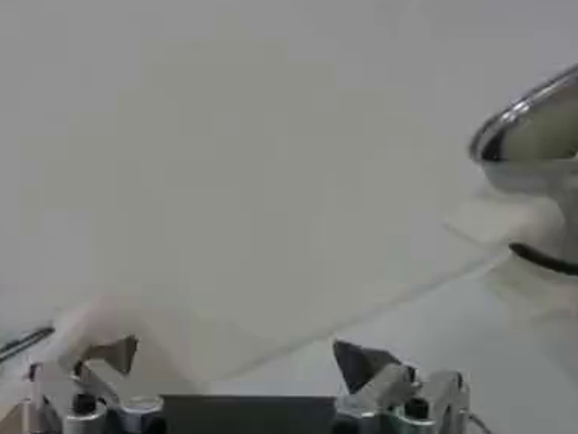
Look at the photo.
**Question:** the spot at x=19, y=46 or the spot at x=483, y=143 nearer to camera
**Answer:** The spot at x=483, y=143

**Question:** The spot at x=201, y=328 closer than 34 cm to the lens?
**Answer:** No

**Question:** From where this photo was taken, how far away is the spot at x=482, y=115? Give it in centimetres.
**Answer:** About 66.8 cm

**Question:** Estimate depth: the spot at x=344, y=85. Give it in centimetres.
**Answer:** About 66.2 cm

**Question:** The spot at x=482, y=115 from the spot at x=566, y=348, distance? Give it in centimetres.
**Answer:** About 36.0 cm

